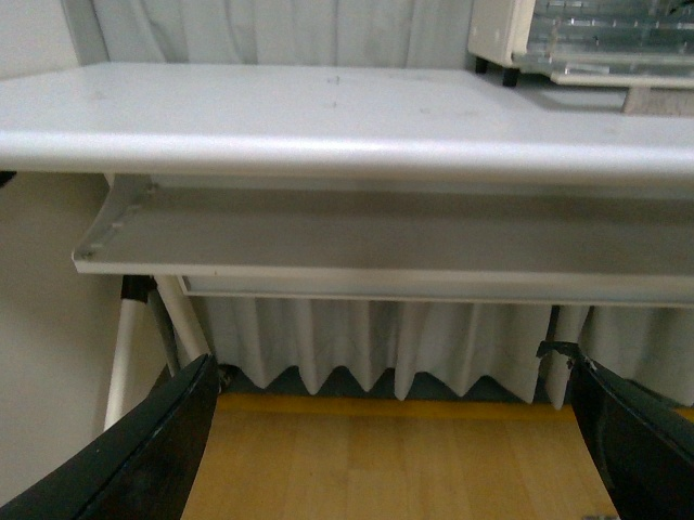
### Distance of the spot at pixel (136, 455) from the lens?
It's roughly 2.7 inches from the lens.

### Please give distance of the spot at pixel (269, 332) from the spot at pixel (136, 455).
About 33.7 inches, straight-line.

### Which sits in front relative to the camera, the spot at pixel (193, 16) or the spot at pixel (394, 424)?
The spot at pixel (193, 16) is nearer the lens.

### Estimate how far from the lens the spot at pixel (352, 353) is.
The spot at pixel (352, 353) sits about 36.2 inches away.

### Looking at this photo, what's the depth of the spot at pixel (253, 312)?
Somewhere near 33.7 inches.

### Let me know the depth of the spot at pixel (511, 468).
33.2 inches.

